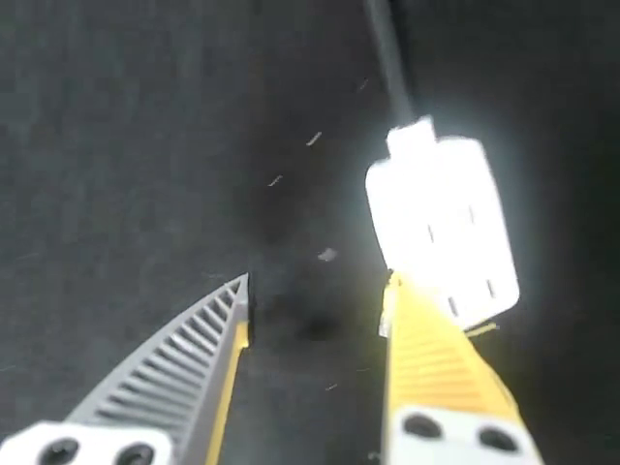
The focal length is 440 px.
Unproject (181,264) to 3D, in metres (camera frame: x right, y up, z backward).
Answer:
(-0.037, -0.012, -0.139)

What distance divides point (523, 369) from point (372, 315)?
0.182 ft

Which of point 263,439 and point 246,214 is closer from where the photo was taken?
point 246,214

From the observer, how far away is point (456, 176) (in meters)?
0.126

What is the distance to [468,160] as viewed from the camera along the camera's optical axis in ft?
0.417

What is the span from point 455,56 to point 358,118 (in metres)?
0.030

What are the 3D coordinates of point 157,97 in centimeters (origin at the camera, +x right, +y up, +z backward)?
(-3.9, 3.6, -12.3)

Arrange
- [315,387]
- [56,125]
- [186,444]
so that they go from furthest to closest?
[315,387] > [56,125] > [186,444]

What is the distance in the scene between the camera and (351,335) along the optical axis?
0.481ft

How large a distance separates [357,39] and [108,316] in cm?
11.4

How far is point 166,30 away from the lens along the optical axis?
117 mm

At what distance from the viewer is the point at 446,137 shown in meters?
0.126

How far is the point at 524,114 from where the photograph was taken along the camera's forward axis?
0.407ft

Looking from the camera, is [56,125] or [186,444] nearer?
[186,444]

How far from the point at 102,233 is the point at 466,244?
0.109m

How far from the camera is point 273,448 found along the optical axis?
0.530ft

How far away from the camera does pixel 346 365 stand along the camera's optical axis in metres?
0.150
